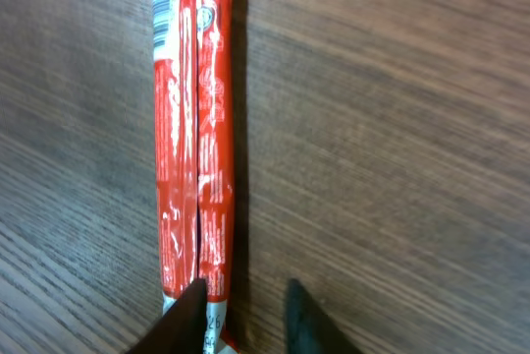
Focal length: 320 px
With the gripper as reference, the red-edged packet at pixel x=191, y=21 sits to the left.
From where the picture was taken, the red-edged packet at pixel x=191, y=21 is about 10 centimeters away.
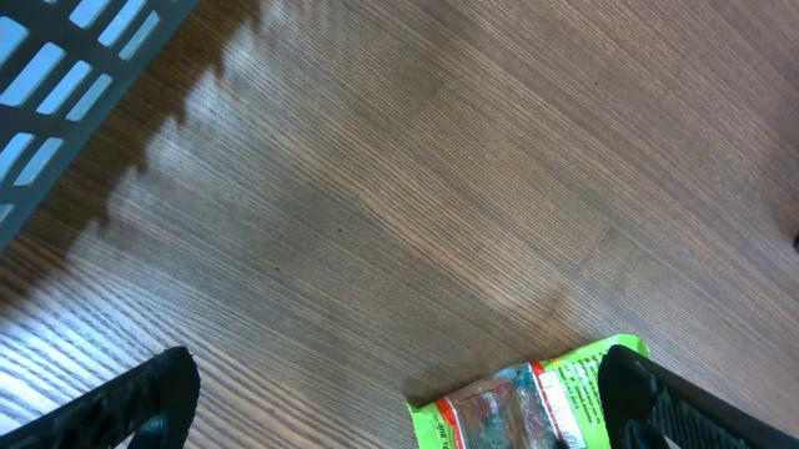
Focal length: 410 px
With the gripper as reference, the packet at pixel x=528, y=407 sits to the right.
From where the picture was taken, the packet at pixel x=528, y=407 is about 27 centimeters away.
